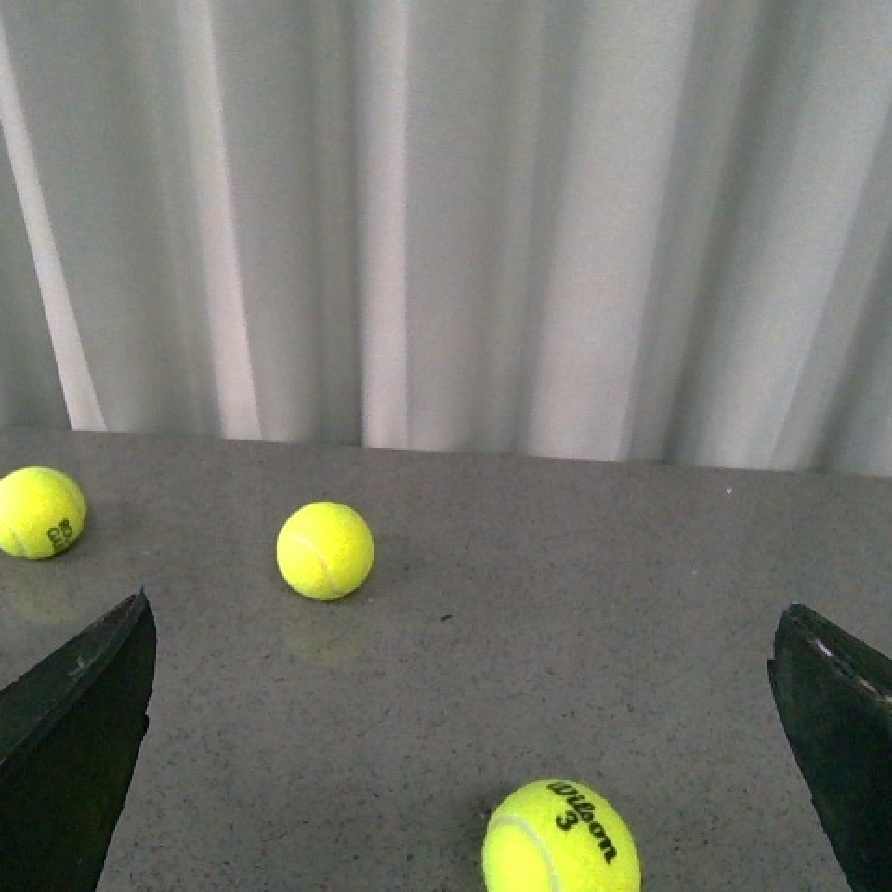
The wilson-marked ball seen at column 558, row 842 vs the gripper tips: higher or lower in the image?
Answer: lower
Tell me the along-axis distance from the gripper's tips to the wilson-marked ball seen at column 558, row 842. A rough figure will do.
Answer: about 11cm
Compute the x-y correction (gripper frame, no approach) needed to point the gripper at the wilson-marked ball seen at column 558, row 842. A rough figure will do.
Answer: right by 6cm, down by 22cm
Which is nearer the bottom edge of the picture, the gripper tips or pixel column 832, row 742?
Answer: pixel column 832, row 742
